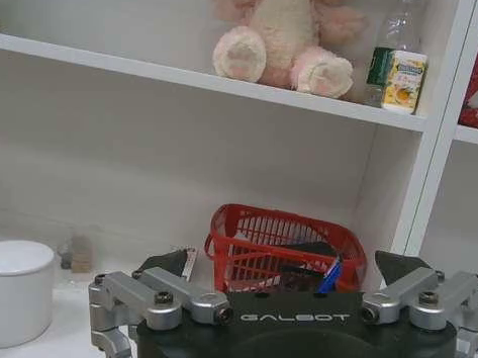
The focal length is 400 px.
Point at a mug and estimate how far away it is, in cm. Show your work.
Location: (2, 310)
Opposite edges: (2, 242), (2, 347)
Span in the image = 347 - 242 = 105 px
Actual span: about 12.1 cm
Depth = focal length * actual span / span in the image = 400 * 12.1 / 105 = 46.1 cm
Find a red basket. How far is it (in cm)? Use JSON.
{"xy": [248, 264], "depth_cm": 60.5}
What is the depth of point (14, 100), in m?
0.75
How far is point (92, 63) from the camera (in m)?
0.49
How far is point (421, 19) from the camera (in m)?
0.57
